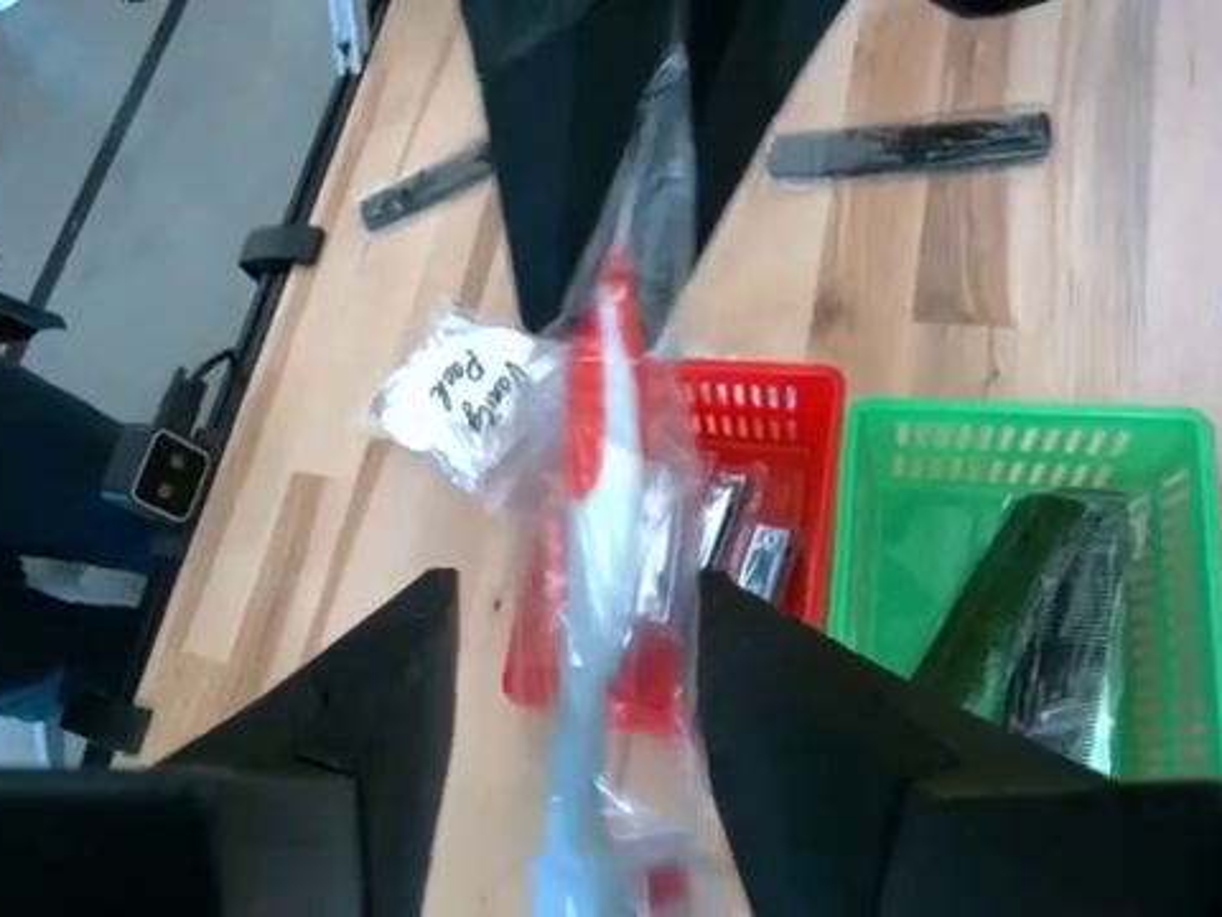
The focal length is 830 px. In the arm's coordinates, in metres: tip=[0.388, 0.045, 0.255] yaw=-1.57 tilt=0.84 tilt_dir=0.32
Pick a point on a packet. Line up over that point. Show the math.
Packet: pixel (599, 485)
Where the gripper would land: (572, 602)
Error right in the picture ~ 0.008 m
Error up in the picture ~ 0.009 m
Picture right, in the arm's axes = (cos(yaw), sin(yaw)) = (cos(-1.57), sin(-1.57)) = (0.001, -1.000)
Picture up, in the arm's axes = (-sin(yaw), cos(yaw)) = (1.000, 0.001)
Move = error right * picture right + error up * picture up = 0.008 * (0.001, -1.000) + 0.009 * (1.000, 0.001) = (0.009, -0.008) m
New position = tip + move = (0.388, 0.045) + (0.009, -0.008) = (0.397, 0.037) m
Length of the move = sqrt(0.009**2 + (-0.008)**2) = 0.012 m
Lined up before the move (within 0.02 m)? 0.012 < 0.02, so yes
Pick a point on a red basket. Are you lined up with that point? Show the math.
Red basket: pixel (759, 419)
Where the gripper would land: (572, 602)
Error right in the picture ~ 0.028 m
Error up in the picture ~ 0.137 m
Picture right, in the arm's axes = (cos(yaw), sin(yaw)) = (cos(-1.57), sin(-1.57)) = (0.001, -1.000)
Picture up, in the arm's axes = (-sin(yaw), cos(yaw)) = (1.000, 0.001)
Move = error right * picture right + error up * picture up = 0.028 * (0.001, -1.000) + 0.137 * (1.000, 0.001) = (0.137, -0.028) m
New position = tip + move = (0.388, 0.045) + (0.137, -0.028) = (0.525, 0.017) m
Length of the move = sqrt(0.137**2 + (-0.028)**2) = 0.140 m
Lined up (within 0.02 m)? 0.140 >= 0.02, so no
